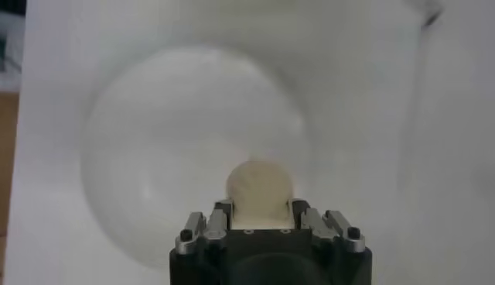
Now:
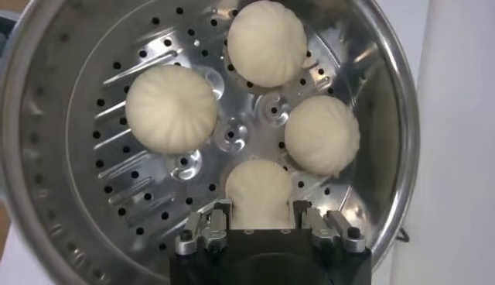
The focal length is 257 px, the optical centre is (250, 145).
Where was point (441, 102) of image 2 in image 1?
out of view
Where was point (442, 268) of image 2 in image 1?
[464, 62]
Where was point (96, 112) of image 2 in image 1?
out of view
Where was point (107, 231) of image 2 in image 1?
out of view
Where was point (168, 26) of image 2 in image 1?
out of view
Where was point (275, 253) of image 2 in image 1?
on the gripper
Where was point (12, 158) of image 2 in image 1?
out of view
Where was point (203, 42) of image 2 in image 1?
out of view
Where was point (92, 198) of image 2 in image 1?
out of view
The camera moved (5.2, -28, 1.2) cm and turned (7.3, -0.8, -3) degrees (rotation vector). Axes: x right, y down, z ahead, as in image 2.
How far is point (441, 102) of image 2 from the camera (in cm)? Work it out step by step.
Same point in image 1: out of view, so can't triangulate
Estimated depth ≈ 44.9 cm
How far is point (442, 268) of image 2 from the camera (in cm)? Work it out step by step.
Same point in image 1: (464, 62)
Lens distortion: small
With the camera's turn undone = (464, 62) rotated by (-7.3, 0.8, 3) degrees = (467, 107)
Disparity in y = 107 − 268 = -161 px
Pixels from centre = 107 − 145 = -38 px
Depth = (focal length × move down − pixels from centre × move ahead) / disparity = (257 × (-28) − (-38) × 1.2) / (-161) = (-7196 − (-45.6)) / (-161) = -7150.4 / (-161) = 44.4 cm
